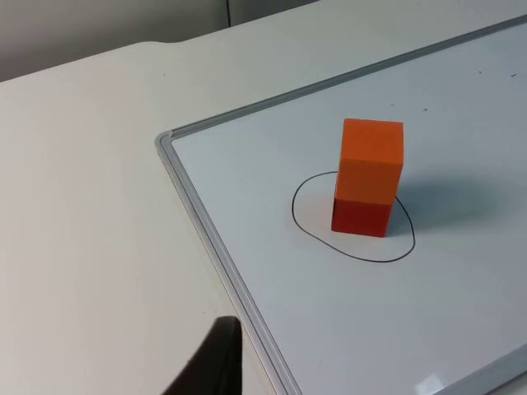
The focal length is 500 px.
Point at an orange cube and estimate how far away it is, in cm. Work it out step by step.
Position in the image: (370, 160)
Endpoints: (337, 172), (398, 181)
Size in pixels = √((398 − 337)² + (181 − 172)²) = 62 px
True size ≈ 4.9 cm
Depth = focal length × true size / size in pixels = 500 × 4.9 / 62 = 39.5 cm
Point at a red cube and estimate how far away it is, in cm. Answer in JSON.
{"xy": [362, 216], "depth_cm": 45.1}
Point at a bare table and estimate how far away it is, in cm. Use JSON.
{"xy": [91, 231], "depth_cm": 50.1}
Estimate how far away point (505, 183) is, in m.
0.507
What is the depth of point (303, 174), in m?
0.531
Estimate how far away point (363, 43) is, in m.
0.703
